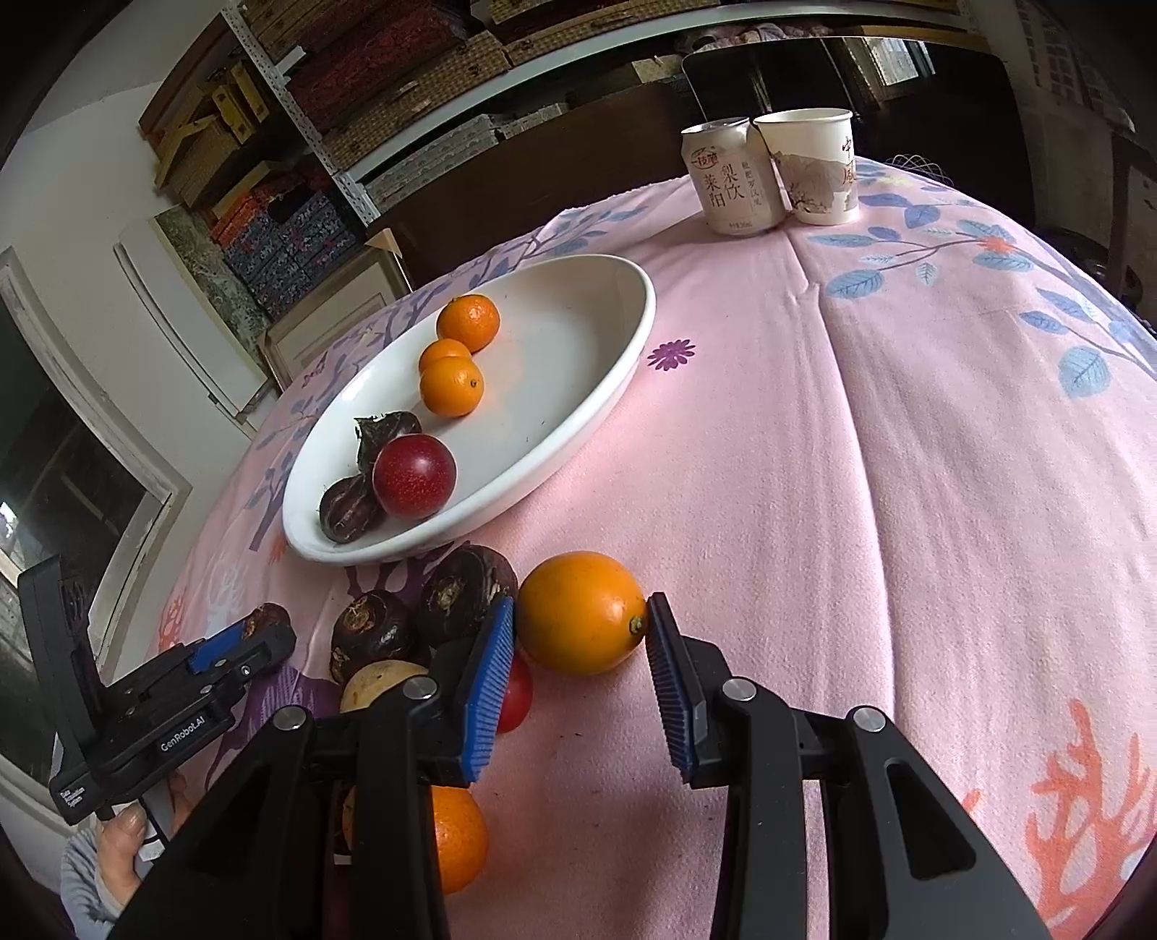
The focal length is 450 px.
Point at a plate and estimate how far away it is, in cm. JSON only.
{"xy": [564, 353], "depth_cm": 25.1}
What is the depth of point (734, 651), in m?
0.12
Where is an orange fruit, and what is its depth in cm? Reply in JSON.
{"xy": [580, 612], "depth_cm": 11.1}
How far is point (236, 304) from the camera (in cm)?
112.4
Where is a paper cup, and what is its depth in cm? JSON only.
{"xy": [809, 142], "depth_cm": 19.3}
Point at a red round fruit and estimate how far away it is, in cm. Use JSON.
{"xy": [416, 471], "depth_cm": 18.1}
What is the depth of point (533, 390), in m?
0.24
